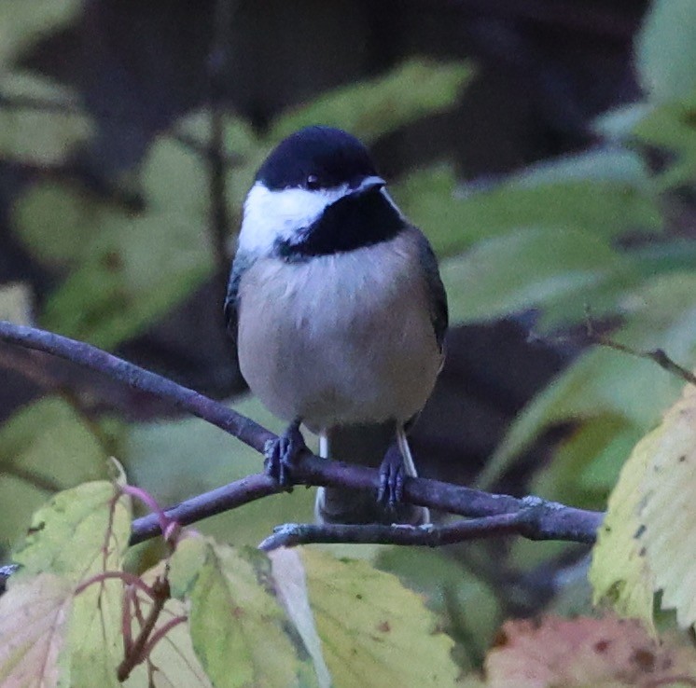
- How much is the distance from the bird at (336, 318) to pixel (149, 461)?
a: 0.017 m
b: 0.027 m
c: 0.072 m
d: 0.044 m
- c: 0.072 m
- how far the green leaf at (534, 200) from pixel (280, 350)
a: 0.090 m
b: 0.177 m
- a: 0.090 m
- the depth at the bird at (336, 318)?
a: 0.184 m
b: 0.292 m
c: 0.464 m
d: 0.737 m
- c: 0.464 m
